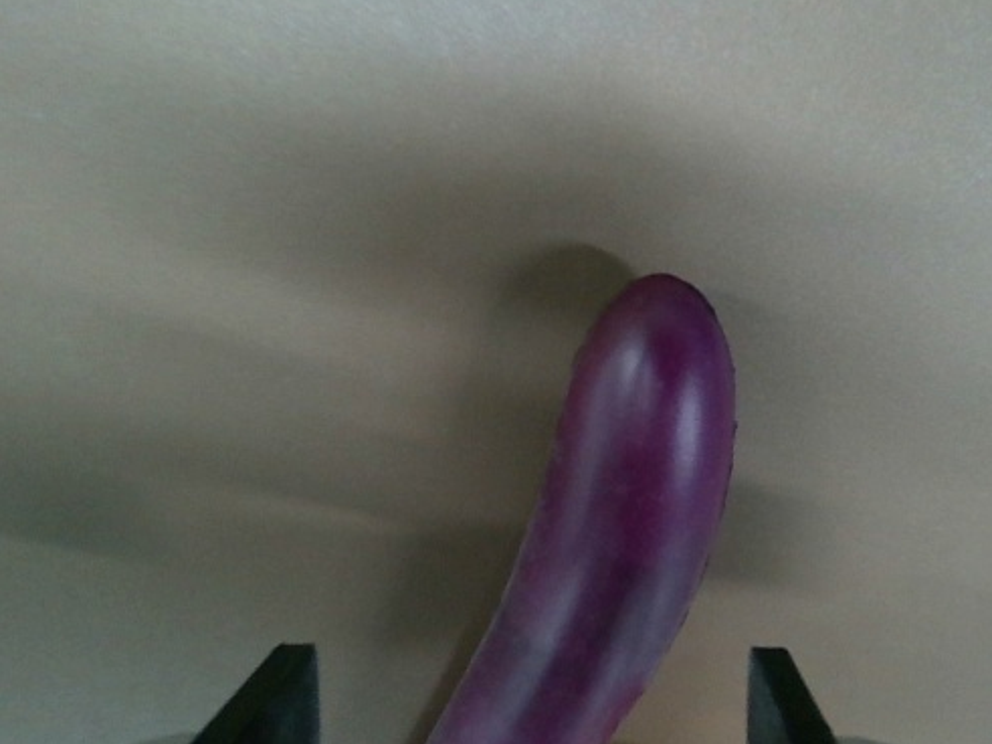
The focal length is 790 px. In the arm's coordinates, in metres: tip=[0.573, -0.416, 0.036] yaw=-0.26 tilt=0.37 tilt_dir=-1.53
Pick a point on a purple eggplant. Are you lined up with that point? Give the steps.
Purple eggplant: at (621, 534)
Going straight down, the gripper lands at: (534, 669)
Error right in the picture ≈ 0.018 m
Error up in the picture ≈ 0.034 m
Picture right, in the arm's axes = (cos(yaw), sin(yaw)) = (cos(-0.26), sin(-0.26)) = (0.966, -0.257)
Picture up, in the arm's axes = (-sin(yaw), cos(yaw)) = (0.257, 0.966)
Move = error right · picture right + error up · picture up = 0.018 · (0.966, -0.257) + 0.034 · (0.257, 0.966) = (0.026, 0.028) m
Target = tip + move = (0.573, -0.416) + (0.026, 0.028) = (0.599, -0.388) m
Distance to move = √(0.026² + 0.028²) = 0.038 m
Lined up (within 0.02 m)? 0.038 ≥ 0.02, so no
